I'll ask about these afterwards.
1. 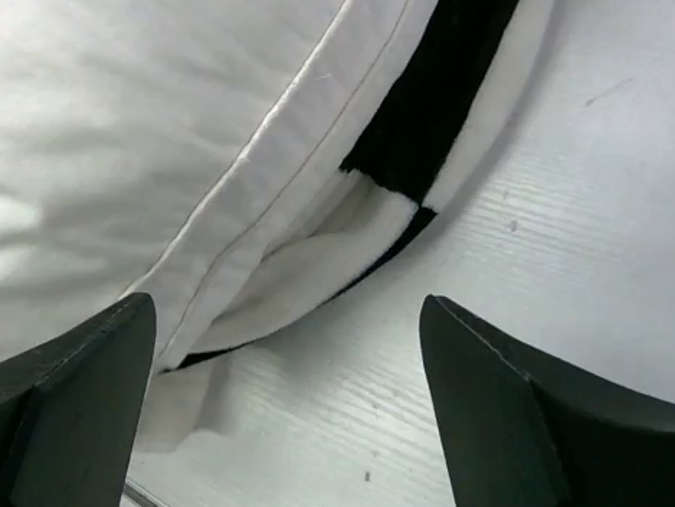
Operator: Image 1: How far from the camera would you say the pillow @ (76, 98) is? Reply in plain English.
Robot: The pillow @ (76, 98) appears at a camera distance of 168 mm.
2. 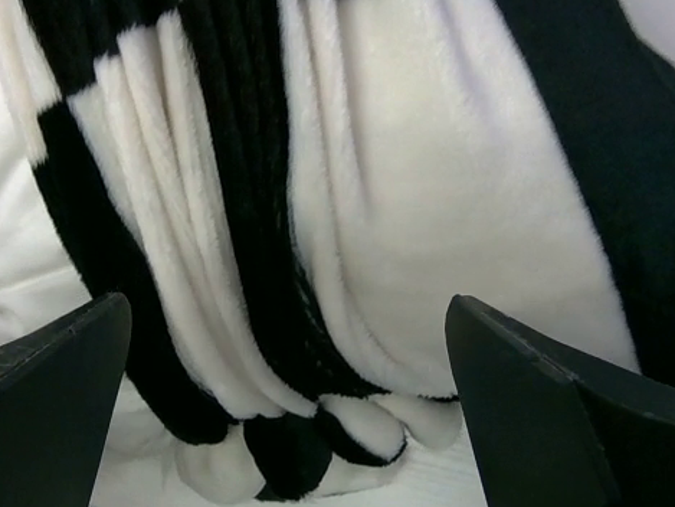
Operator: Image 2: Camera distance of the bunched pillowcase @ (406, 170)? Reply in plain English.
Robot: The distance from the camera to the bunched pillowcase @ (406, 170) comes out to 163 mm.
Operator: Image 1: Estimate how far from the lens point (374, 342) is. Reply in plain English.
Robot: From the lens, point (374, 342) is about 295 mm away.
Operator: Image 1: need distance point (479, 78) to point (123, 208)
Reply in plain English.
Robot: Taking depth into account, point (479, 78) and point (123, 208) are 159 mm apart.
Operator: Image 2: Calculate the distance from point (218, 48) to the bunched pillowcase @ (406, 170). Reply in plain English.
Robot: Between point (218, 48) and the bunched pillowcase @ (406, 170), the distance is 64 mm.
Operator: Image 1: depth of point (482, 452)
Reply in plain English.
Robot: The distance from the camera to point (482, 452) comes out to 109 mm.
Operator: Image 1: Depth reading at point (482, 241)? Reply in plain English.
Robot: Measured from the camera, point (482, 241) is 276 mm away.
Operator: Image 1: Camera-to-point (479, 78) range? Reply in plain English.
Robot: Looking through the camera, point (479, 78) is about 248 mm away.
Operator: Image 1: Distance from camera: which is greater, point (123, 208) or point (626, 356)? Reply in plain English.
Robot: Of point (123, 208) and point (626, 356), the more distant from the viewpoint is point (626, 356).
